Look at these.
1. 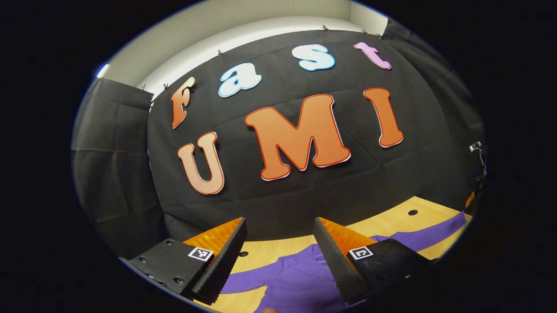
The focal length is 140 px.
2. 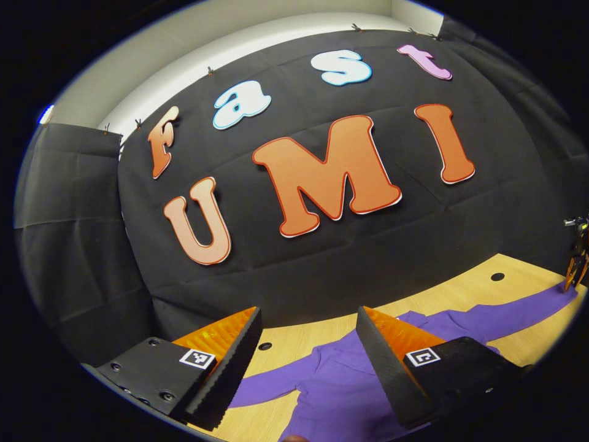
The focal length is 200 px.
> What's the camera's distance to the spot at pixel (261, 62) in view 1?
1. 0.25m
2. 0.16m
1
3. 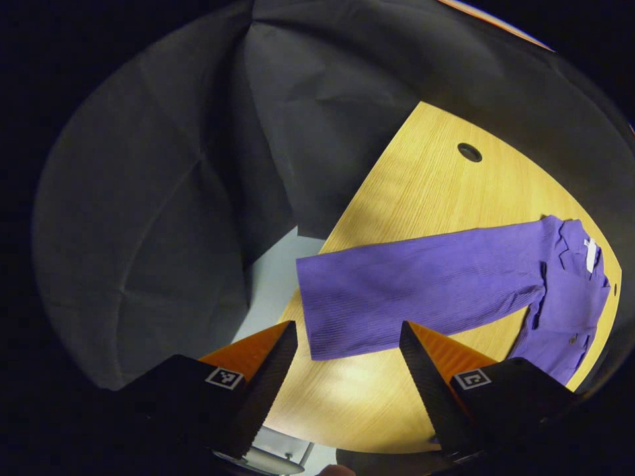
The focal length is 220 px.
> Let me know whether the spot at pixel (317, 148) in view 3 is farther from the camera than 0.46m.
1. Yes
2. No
1
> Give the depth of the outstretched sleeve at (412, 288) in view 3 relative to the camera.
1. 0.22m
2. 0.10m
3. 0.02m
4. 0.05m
1
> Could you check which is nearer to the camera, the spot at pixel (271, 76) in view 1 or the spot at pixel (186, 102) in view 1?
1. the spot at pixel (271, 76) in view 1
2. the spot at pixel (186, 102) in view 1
1
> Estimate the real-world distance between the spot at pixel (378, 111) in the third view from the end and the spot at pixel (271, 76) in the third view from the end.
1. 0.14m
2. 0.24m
2
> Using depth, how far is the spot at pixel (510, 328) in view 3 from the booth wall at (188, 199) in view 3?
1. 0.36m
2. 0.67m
2
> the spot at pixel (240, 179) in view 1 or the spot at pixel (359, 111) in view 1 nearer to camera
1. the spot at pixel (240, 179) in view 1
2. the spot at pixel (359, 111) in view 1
2
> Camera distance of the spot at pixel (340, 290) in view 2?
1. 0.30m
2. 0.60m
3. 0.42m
1
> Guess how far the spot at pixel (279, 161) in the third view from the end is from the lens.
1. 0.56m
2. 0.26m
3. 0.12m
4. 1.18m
2
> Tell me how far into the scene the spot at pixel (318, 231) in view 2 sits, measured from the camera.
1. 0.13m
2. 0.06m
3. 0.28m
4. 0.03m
3
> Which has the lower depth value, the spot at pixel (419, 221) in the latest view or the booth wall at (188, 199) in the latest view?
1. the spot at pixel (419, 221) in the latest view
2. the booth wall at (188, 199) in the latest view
1
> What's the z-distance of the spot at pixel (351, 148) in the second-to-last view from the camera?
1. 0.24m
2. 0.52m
1
